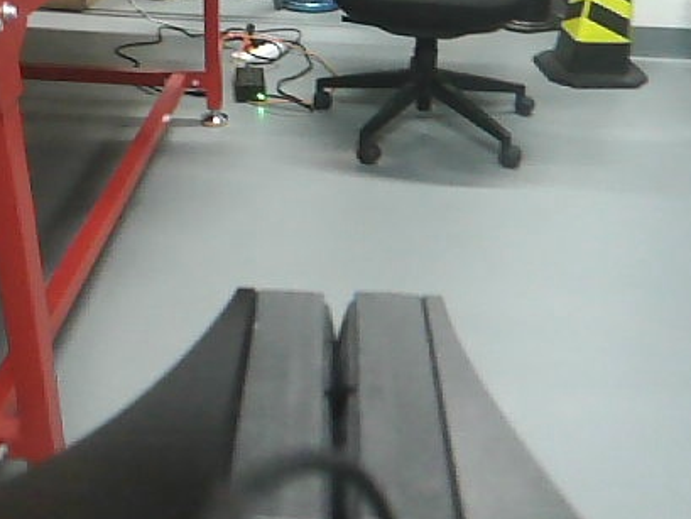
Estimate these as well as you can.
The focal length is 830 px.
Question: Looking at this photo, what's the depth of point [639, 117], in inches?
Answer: 98.4 inches

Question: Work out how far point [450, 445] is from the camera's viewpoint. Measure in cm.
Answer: 9.1 centimeters

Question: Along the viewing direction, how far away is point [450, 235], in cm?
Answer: 185.5 centimeters

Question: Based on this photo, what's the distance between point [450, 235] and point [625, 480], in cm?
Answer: 69.5 centimeters

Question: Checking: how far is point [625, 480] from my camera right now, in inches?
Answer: 51.2 inches

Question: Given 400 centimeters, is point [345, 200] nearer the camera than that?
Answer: Yep

